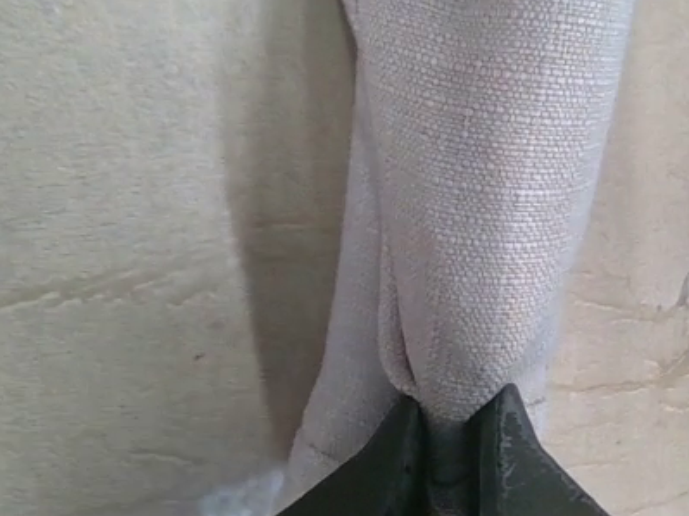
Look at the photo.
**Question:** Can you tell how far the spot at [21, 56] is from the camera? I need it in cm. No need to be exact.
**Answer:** 12

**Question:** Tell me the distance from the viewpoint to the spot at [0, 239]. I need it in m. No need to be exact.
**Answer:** 0.13

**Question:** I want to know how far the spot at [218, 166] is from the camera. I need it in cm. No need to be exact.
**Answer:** 14

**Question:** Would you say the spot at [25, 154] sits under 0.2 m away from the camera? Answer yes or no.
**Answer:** Yes

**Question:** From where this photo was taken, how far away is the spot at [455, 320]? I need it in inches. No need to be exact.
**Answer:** 5

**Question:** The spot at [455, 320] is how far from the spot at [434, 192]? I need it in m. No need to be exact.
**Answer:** 0.02

